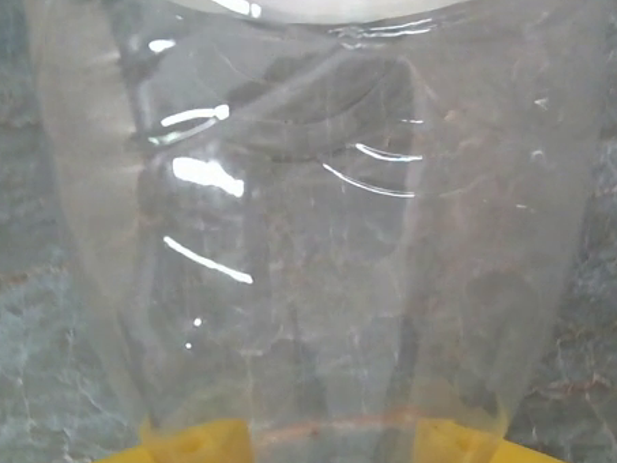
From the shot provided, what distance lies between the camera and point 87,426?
0.623 ft

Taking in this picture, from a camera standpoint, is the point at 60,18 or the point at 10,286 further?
the point at 60,18

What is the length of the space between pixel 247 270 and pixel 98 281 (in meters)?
0.064

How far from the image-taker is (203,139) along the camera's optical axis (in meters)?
0.219

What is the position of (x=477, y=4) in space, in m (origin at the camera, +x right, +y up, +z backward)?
(0.064, 0.086, -0.200)

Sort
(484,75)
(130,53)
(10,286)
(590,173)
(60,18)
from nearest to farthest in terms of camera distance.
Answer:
(590,173) → (484,75) → (10,286) → (130,53) → (60,18)

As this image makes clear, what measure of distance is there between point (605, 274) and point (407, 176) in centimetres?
7.0

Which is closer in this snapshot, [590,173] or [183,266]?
[590,173]

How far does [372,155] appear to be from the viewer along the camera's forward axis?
192 millimetres

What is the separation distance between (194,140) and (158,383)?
0.316 ft

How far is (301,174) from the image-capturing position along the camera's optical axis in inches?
7.83

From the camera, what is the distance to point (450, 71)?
0.194 meters

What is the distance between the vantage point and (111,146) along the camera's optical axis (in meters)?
0.237

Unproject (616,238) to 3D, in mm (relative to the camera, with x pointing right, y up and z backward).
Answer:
(91, -2, -152)

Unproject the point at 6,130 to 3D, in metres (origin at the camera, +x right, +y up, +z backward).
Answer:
(-0.147, 0.049, -0.266)

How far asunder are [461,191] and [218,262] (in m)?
0.090

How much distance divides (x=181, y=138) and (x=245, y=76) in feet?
0.121

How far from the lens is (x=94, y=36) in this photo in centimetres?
26.7

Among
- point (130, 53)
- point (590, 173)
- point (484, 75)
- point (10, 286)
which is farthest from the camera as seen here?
point (130, 53)

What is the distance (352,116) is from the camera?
7.87 inches

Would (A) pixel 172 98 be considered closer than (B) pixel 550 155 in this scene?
No

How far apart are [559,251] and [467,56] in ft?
0.264

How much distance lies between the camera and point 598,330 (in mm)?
145
